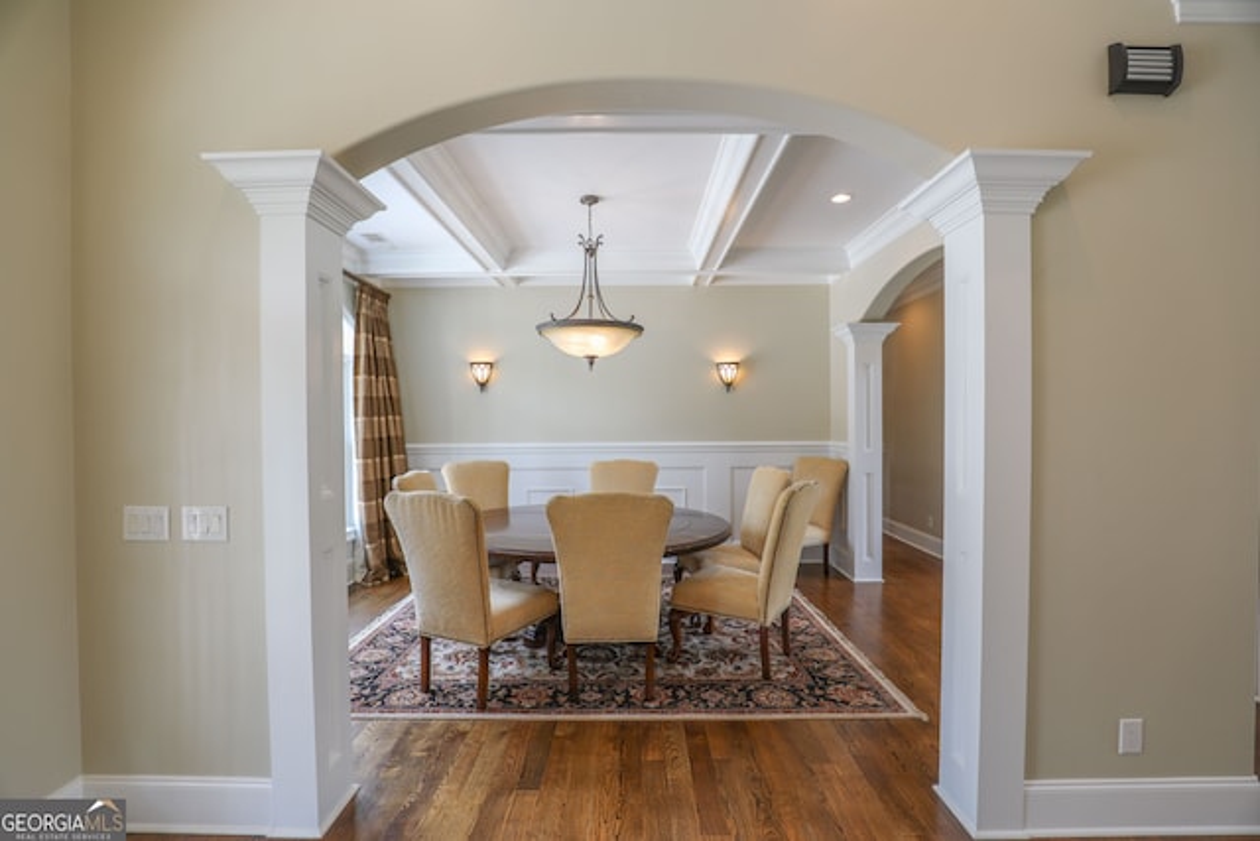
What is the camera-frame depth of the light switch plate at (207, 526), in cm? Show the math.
Edges: (180, 523), (228, 523)
Actual size across the view: about 15.3 cm
Apparent size = 228 - 180 = 48 px
Focal length: about 570 px
Depth = focal length * actual size / apparent size = 570 * 15.3 / 48 = 181.7 cm
